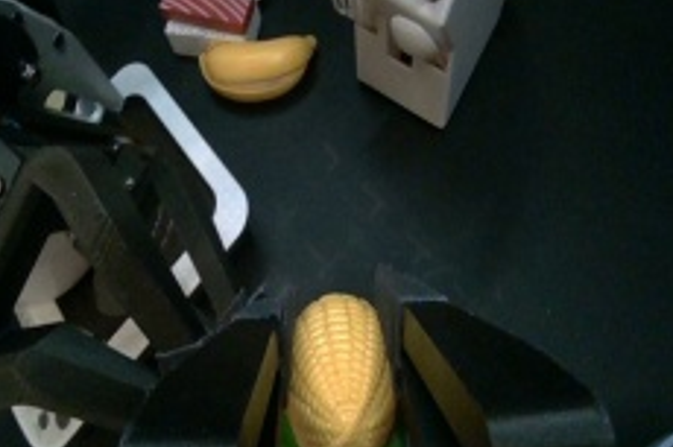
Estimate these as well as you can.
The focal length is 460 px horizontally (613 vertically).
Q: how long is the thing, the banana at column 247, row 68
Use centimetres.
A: 7.7 cm
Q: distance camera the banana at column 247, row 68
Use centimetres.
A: 33.5 cm
